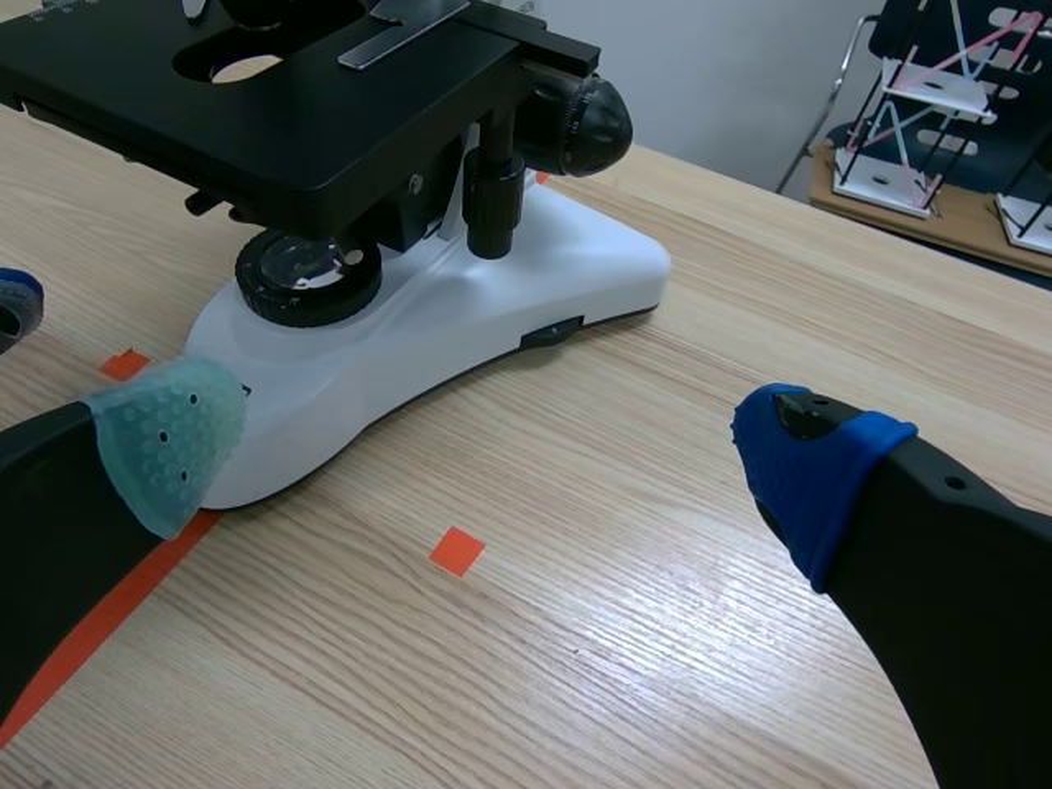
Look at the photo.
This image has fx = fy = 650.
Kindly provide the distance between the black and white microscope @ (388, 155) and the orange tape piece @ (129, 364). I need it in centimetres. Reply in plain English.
Estimated: 25.1cm.
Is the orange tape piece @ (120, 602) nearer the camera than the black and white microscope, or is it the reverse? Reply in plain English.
The black and white microscope, I think.
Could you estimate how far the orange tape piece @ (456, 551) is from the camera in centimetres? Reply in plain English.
30.4cm.
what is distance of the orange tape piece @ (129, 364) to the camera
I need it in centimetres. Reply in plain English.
The orange tape piece @ (129, 364) sits about 35.4cm away.
